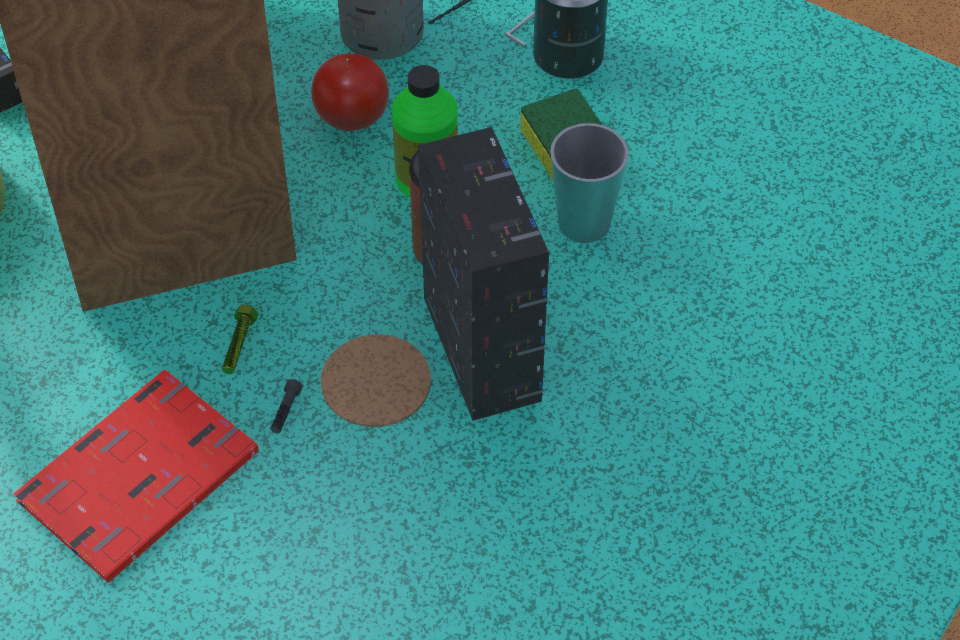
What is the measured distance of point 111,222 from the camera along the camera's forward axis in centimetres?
166.3

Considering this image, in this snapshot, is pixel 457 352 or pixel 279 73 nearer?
pixel 457 352

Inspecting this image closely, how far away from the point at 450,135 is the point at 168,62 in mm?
332

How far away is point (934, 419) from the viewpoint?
5.499ft

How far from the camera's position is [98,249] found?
168.6 centimetres

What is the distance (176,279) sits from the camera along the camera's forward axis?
1.752 metres

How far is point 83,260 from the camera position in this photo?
1.691m

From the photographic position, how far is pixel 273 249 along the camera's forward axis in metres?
1.761

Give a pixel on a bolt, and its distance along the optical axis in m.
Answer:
[286, 404], 1.671 m

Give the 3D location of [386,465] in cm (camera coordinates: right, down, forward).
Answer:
(-8.3, 12.9, 164.7)

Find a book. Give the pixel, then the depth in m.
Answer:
[136,474], 1.627 m

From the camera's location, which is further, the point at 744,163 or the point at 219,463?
the point at 744,163

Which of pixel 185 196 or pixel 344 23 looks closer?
pixel 185 196

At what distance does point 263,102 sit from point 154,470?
0.336 m

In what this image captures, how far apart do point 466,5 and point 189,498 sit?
2.186ft

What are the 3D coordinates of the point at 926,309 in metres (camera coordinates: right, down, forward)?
(0.421, -0.010, 1.750)

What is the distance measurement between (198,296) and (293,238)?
106 millimetres

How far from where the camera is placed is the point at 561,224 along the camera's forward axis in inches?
70.60

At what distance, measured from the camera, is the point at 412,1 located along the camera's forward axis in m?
1.892
